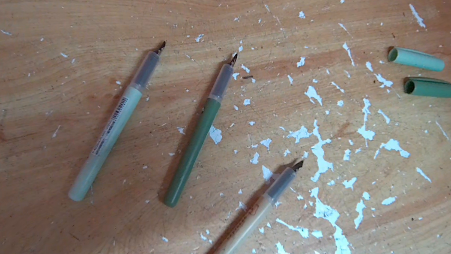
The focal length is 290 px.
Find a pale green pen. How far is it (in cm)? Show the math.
Location: (131, 97)
Opposite edges: (73, 200), (161, 42)
Size in pixels = sqrt((161 - 73)**2 + (200 - 42)**2) = 181 px
Physical size ~ 12.5 cm
Depth = focal length * physical size / size in pixels = 290 * 12.5 / 181 = 20.0 cm
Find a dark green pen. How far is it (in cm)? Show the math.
Location: (213, 101)
Opposite edges: (168, 205), (235, 54)
Size in pixels = sqrt((235 - 168)**2 + (205 - 54)**2) = 165 px
Physical size ~ 12.2 cm
Depth = focal length * physical size / size in pixels = 290 * 12.2 / 165 = 21.4 cm
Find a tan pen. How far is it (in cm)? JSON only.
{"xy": [239, 231], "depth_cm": 20.8}
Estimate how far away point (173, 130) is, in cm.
22.0
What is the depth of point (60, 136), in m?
0.200
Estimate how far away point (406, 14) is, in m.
0.305
